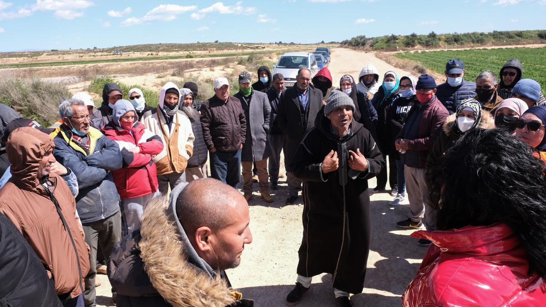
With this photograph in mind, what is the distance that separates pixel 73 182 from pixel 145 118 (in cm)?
181

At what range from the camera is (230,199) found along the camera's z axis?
150 cm

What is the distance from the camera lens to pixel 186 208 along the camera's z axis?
4.78 feet

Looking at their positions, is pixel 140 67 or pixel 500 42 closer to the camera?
pixel 140 67

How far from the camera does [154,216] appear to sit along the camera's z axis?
143cm

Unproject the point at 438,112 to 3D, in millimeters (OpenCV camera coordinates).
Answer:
(1998, -493, 4281)

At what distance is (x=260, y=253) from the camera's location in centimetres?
462

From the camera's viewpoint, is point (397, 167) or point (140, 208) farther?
point (397, 167)

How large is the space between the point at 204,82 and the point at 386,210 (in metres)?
17.8

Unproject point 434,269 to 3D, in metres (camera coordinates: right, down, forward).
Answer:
(0.64, 0.46, 1.40)

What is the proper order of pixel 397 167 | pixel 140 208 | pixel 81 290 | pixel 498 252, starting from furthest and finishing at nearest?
pixel 397 167 → pixel 140 208 → pixel 81 290 → pixel 498 252

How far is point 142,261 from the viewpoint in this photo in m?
1.43

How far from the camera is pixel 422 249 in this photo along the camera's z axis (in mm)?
4492

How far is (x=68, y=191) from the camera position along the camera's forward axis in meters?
2.78

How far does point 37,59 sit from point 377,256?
85629mm

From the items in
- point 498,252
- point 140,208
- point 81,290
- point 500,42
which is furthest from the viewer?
point 500,42

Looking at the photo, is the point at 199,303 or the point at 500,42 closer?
the point at 199,303

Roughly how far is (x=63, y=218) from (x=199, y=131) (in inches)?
116

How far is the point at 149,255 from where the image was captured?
1362 mm

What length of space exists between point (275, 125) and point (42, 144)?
4262 millimetres

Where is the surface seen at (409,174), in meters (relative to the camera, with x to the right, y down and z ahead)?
(1.80, 0.28, 4.70)

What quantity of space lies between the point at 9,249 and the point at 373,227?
4.38 metres

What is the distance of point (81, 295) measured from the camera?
2.70m
